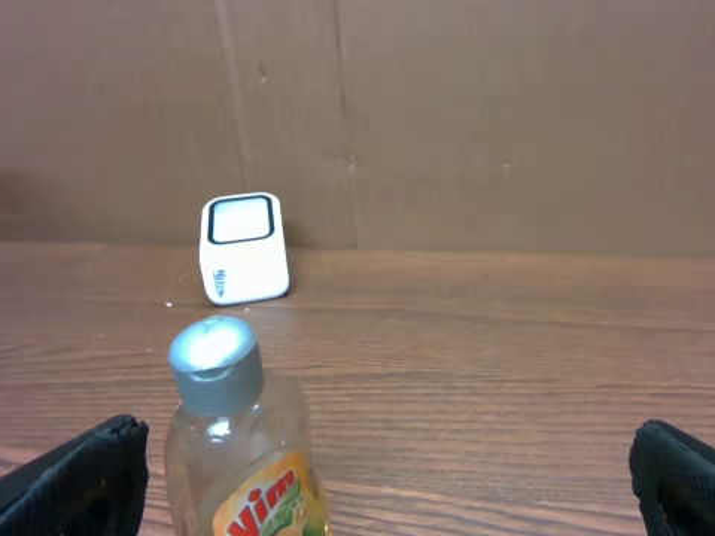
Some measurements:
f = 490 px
<question>What vertical correction in the tool frame aligns the tool tip with the bottle?
(A) down: 80 mm (B) up: 80 mm</question>
<answer>(A) down: 80 mm</answer>
<question>how far sideways is the white barcode scanner from the tool tip
(A) left: 168 mm (B) right: 168 mm</question>
<answer>(A) left: 168 mm</answer>
<question>Would lining up on the bottle mean heading right?
(A) No (B) Yes</question>
<answer>(A) No</answer>
<question>By how much should the gripper move forward to bring its tips level with the white barcode scanner?
(A) 112 mm (B) 729 mm (C) 210 mm (D) 391 mm</question>
<answer>(D) 391 mm</answer>
<question>Forward distance along the gripper's pointing direction, fingertips to the bottle?
(A) 22 mm (B) 55 mm (C) 35 mm</question>
<answer>(B) 55 mm</answer>
